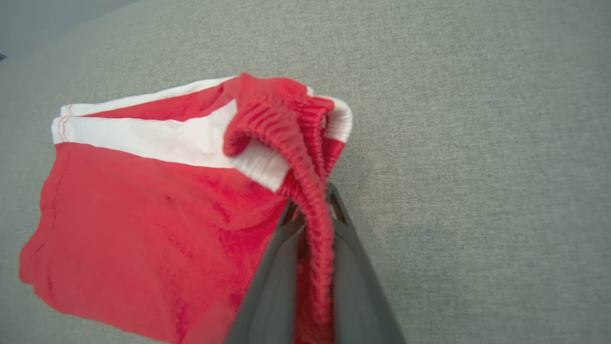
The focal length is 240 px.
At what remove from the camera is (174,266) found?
0.157 meters

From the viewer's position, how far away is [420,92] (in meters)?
0.158

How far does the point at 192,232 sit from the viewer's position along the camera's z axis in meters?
0.158

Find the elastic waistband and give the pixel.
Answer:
(305,157)

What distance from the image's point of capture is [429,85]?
15.8 cm

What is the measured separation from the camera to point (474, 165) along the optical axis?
0.140m

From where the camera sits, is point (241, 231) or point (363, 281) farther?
point (241, 231)

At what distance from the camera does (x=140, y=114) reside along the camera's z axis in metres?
0.193

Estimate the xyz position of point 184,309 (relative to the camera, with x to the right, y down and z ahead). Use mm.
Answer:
(-78, 89, 150)

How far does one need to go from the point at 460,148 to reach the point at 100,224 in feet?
0.877

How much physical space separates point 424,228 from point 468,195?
0.032 metres

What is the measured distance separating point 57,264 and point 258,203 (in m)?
0.196

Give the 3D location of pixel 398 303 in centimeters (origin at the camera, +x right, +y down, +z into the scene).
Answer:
(5.3, 7.5, 13.3)

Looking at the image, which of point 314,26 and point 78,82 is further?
point 78,82

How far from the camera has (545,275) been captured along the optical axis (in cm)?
11.9

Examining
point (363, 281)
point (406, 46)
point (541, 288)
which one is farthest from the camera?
point (406, 46)

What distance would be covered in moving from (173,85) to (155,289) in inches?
6.60

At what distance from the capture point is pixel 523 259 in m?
0.123
